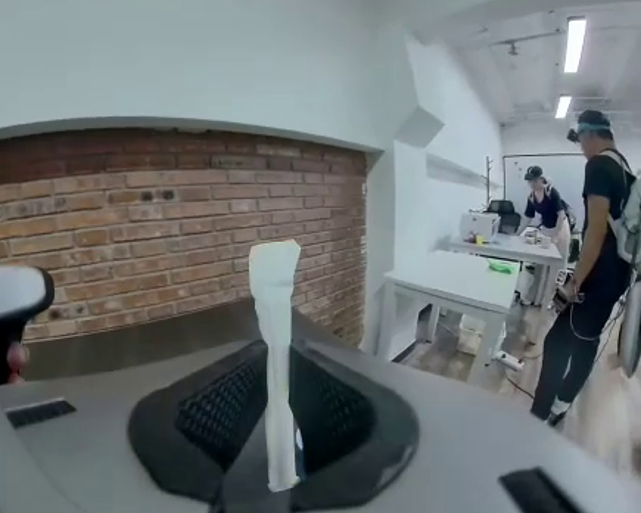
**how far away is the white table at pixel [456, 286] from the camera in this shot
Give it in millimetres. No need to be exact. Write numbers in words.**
nine hundred thirty-six millimetres

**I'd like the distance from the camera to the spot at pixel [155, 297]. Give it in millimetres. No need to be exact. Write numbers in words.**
six hundred thirteen millimetres

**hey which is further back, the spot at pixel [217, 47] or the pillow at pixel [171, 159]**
not in this picture

